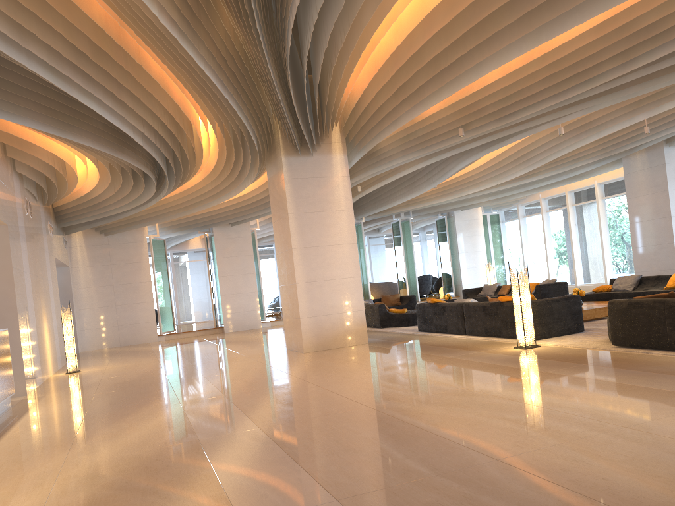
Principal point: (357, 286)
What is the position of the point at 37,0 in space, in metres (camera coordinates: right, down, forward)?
(-2.80, -2.50, 5.10)

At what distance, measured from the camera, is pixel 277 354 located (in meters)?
10.7

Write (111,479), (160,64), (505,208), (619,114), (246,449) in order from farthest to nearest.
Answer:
1. (505,208)
2. (619,114)
3. (160,64)
4. (246,449)
5. (111,479)

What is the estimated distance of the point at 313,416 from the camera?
5169 millimetres

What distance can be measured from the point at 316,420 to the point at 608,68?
20.2 feet

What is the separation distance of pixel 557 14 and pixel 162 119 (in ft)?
17.7

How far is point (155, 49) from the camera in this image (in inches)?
257

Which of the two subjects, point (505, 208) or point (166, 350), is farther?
point (505, 208)

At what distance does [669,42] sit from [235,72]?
527 centimetres

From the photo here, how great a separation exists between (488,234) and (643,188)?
31.3ft

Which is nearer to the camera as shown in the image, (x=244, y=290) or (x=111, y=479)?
(x=111, y=479)

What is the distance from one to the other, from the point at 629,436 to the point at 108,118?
6767 mm

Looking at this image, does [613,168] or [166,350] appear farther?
[613,168]

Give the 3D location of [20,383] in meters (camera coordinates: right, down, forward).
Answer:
(-5.10, 1.47, 8.83)

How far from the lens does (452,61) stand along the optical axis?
709 centimetres

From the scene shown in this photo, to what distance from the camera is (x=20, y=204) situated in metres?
10.1

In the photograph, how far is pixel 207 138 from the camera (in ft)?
37.9

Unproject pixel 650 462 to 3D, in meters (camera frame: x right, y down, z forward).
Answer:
(1.55, 0.93, 3.10)

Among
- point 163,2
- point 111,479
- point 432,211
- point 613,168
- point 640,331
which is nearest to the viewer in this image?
point 111,479

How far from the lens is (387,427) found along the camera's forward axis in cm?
448

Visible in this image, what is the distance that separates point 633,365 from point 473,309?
4.11m

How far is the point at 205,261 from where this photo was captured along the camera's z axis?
87.6 ft

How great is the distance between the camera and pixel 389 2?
20.0 feet
